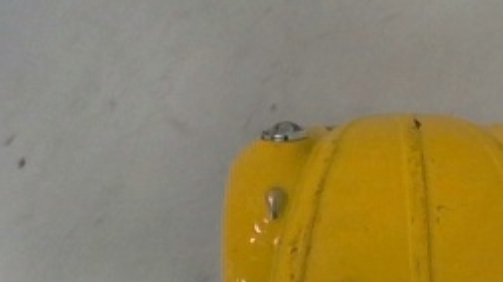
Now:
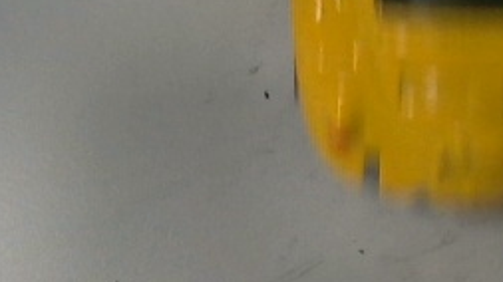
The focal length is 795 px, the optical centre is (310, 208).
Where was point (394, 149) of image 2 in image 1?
moved
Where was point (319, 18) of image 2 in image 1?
moved
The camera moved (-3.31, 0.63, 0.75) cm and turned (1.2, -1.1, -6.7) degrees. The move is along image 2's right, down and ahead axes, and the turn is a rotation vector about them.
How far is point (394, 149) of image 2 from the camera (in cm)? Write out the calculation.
In image 1: it moved, so can't triangulate
Estimated depth ≈ 9.3 cm
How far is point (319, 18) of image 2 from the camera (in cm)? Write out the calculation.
In image 1: it moved, so can't triangulate
Estimated depth ≈ 9.4 cm
